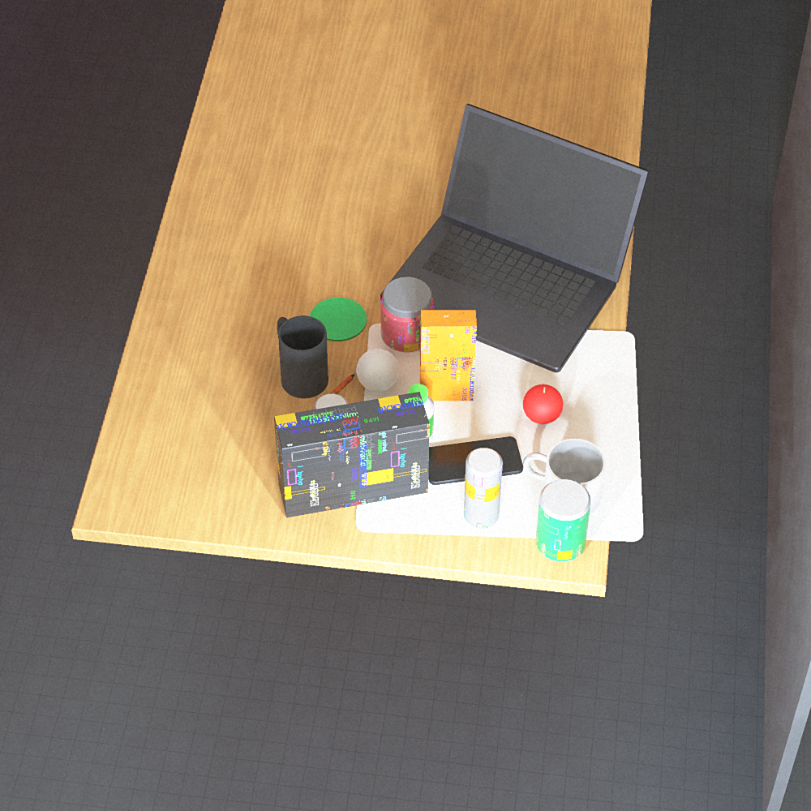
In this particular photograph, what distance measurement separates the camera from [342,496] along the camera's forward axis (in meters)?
3.00

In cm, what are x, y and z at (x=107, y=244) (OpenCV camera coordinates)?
(-62.6, -33.8, 424.6)

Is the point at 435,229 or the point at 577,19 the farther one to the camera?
the point at 577,19

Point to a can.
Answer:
(482,487)

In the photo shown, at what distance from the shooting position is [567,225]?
3.30 metres

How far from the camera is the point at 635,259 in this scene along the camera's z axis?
4225mm

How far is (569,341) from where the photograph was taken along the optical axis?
3.22m

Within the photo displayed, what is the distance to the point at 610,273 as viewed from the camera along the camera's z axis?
10.833 feet

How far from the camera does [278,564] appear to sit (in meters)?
3.72

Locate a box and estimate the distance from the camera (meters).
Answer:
(448, 354), 3.068 meters

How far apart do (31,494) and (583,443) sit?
50.27 inches

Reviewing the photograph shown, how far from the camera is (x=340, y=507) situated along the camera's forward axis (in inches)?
118.75

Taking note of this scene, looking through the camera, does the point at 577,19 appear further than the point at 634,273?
No

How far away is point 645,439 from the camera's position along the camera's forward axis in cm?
391.7

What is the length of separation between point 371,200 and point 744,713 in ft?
3.61

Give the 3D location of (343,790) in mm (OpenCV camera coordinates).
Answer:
(-105, 652, 3423)

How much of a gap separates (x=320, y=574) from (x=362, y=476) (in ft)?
2.53

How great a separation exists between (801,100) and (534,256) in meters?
0.90

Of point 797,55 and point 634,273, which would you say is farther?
point 797,55
